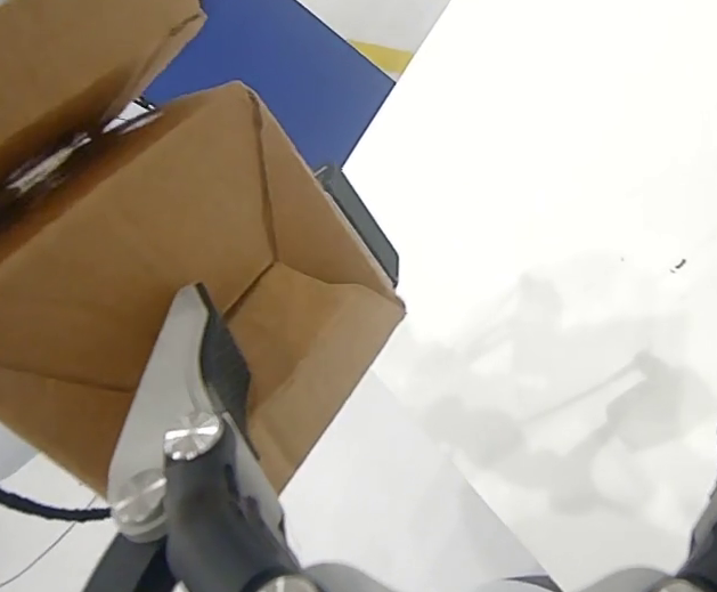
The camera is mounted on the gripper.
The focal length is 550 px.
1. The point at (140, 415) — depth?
Around 4.1 in.
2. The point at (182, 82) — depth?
Around 53.6 in.
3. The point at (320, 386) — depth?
Around 6.0 in.
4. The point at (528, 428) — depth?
Around 14.6 in.
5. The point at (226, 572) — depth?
Around 2.8 in.
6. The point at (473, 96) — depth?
Around 22.0 in.
